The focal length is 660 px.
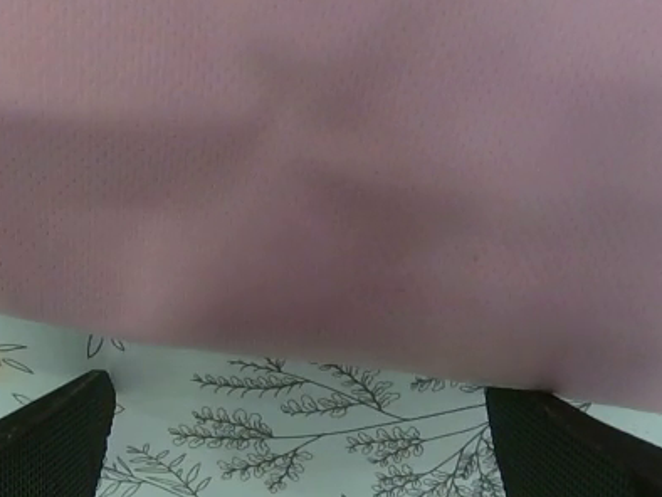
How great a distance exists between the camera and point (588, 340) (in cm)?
12.0

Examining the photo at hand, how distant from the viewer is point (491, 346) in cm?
12.2

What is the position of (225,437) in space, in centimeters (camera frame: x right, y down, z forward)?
(-2.6, 4.6, 15.8)

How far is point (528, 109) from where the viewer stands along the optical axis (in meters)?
0.099

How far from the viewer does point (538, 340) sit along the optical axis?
0.396 ft

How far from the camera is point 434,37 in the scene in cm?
9.4

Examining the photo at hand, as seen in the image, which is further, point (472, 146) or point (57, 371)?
point (57, 371)

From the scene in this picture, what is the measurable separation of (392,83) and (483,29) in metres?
0.014

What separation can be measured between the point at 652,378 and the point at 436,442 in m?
0.055

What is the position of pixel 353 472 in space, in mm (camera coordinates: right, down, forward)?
(6, 58, 166)

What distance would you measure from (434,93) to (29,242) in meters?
0.071

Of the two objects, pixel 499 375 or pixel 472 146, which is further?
pixel 499 375

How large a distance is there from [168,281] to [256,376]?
43mm

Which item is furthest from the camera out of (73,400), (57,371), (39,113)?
(57,371)

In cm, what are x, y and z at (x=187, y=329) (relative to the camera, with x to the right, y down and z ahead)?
(-2.7, 1.5, 12.1)

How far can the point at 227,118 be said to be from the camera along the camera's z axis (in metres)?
0.099

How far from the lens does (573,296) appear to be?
11.5 centimetres

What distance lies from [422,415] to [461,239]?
0.203ft

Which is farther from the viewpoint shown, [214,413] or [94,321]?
[214,413]

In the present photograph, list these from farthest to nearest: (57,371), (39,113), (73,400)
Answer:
(57,371)
(73,400)
(39,113)

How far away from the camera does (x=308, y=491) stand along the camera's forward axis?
0.169 metres

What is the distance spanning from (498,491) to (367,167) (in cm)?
10.8

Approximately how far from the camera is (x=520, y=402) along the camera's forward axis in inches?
5.03
